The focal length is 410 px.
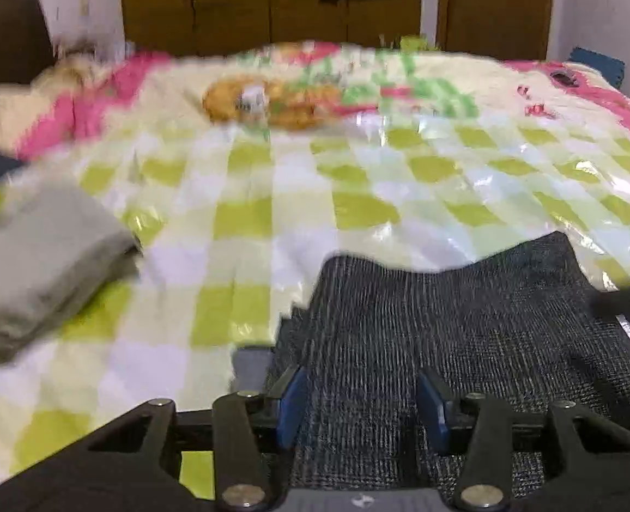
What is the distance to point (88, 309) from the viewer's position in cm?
28.2

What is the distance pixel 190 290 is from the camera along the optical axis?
0.30 metres

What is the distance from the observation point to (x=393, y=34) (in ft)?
6.58

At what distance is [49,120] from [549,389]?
898mm

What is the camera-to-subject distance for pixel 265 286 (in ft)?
0.98

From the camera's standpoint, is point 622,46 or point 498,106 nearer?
point 498,106

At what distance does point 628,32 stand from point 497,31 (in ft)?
3.19

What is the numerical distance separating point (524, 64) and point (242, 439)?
1421 mm

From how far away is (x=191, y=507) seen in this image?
54mm

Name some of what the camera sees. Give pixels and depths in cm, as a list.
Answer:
- folded dark striped pants [467,332]: 20.6 cm
- folded grey garment [25,273]: 27.0 cm
- green-checked bedspread [303,207]: 36.9 cm

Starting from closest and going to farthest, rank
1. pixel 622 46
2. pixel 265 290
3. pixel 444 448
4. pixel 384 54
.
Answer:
pixel 444 448
pixel 265 290
pixel 384 54
pixel 622 46

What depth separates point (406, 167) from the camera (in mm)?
472

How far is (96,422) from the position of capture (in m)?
0.21

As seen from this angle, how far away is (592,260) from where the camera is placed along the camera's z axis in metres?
0.31

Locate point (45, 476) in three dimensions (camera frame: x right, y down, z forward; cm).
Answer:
(-5.2, 3.9, 5.6)

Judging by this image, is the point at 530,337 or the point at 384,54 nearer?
the point at 530,337

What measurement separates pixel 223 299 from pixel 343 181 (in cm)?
21.8

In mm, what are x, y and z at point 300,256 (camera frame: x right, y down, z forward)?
(-12, 0, 323)
